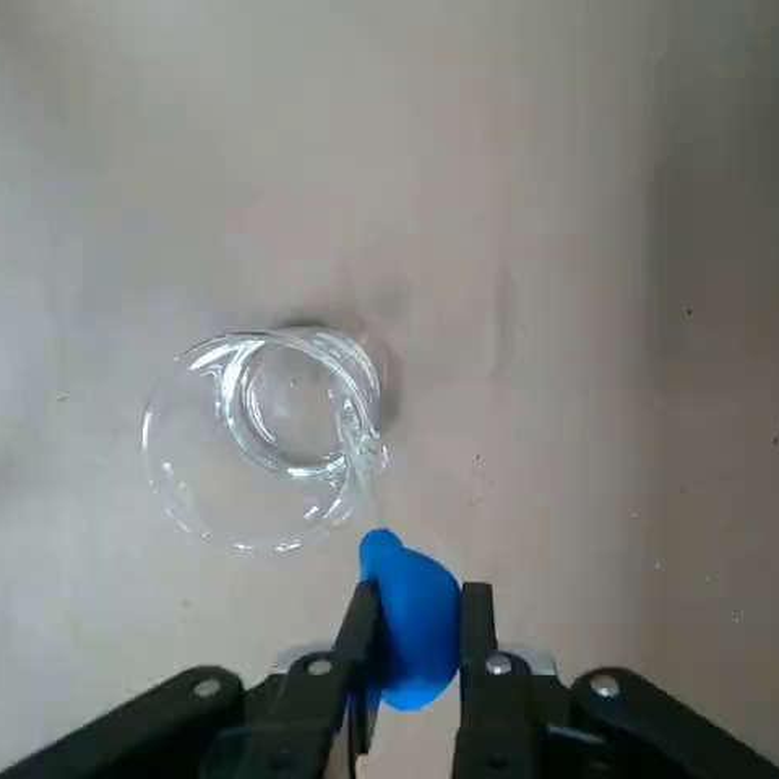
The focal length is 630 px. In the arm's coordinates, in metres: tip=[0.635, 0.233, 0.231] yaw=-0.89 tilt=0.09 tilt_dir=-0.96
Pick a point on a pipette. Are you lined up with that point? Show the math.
Pipette: at (408, 624)
Spot straight below the gripper: (427, 612)
Error right in the picture ≈ -0.004 m
Error up in the picture ≈ 0.006 m
Picture right, in the arm's axes = (cos(yaw), sin(yaw)) = (cos(-0.89), sin(-0.89)) = (0.629, -0.777)
Picture up, in the arm's axes = (-sin(yaw), cos(yaw)) = (0.777, 0.629)
Move = error right * picture right + error up * picture up = -0.004 * (0.629, -0.777) + 0.006 * (0.777, 0.629) = (0.002, 0.007) m
Target = tip + move = (0.635, 0.233) + (0.002, 0.007) = (0.637, 0.240) m
Distance to move = sqrt(0.002^2 + 0.007^2) = 0.007 m
Lined up (within 0.02 m)? 0.007 < 0.02, so yes
